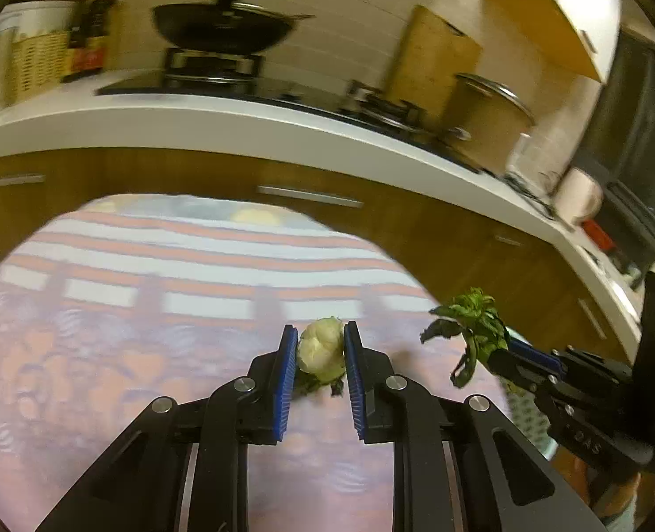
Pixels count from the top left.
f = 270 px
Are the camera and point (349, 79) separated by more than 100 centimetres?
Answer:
No
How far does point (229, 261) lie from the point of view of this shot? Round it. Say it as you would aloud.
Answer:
Twenty-four centimetres
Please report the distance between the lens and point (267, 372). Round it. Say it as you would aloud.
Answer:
Nine centimetres
